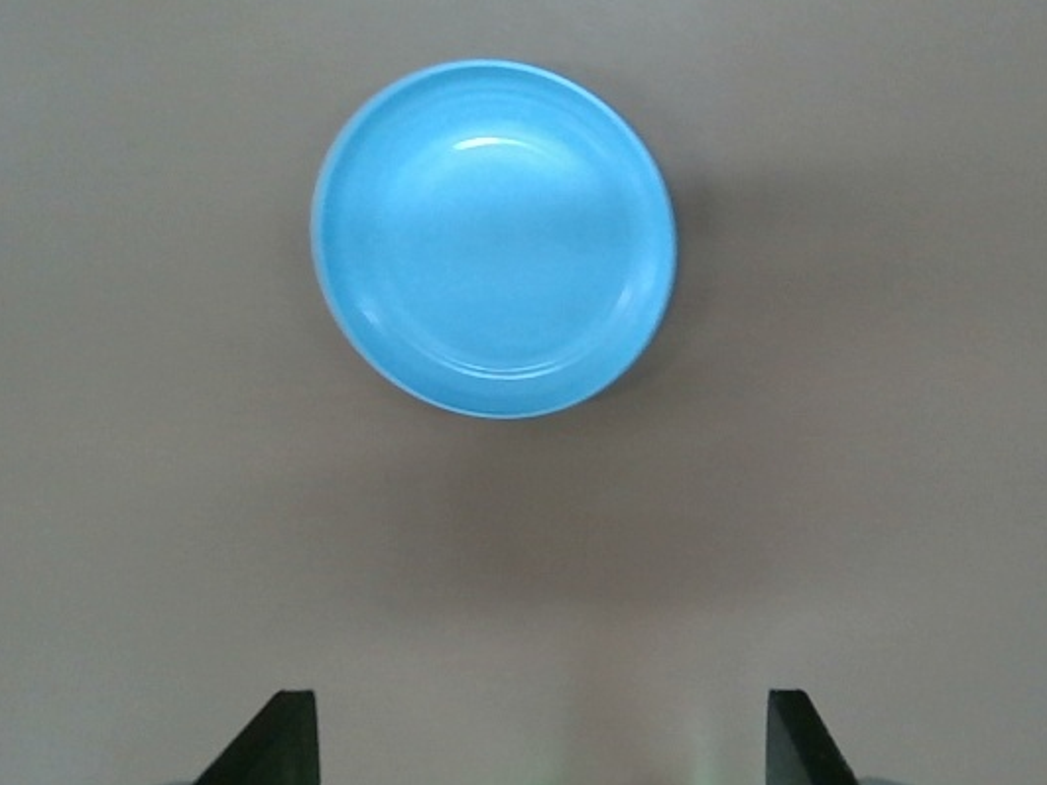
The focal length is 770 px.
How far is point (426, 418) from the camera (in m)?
0.49
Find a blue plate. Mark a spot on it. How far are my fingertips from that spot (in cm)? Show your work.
Where the fingertips would meet: pixel (544, 706), depth ≈ 16.4 cm
Blue plate: pixel (492, 221), depth ≈ 43.4 cm
Ahead = object depth - fingertip depth = 43.4 - 16.4 = 27.0 cm
Right of the fingertips ≈ -4.6 cm
Down from the fingertips ≈ -17.4 cm
Distance = sqrt(ahead^2 + right^2 + down^2) = sqrt(27.0^2 + (-4.6)^2 + (-17.4)^2) = 32.4 cm
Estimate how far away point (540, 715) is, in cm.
59.5
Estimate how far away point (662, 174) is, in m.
0.43
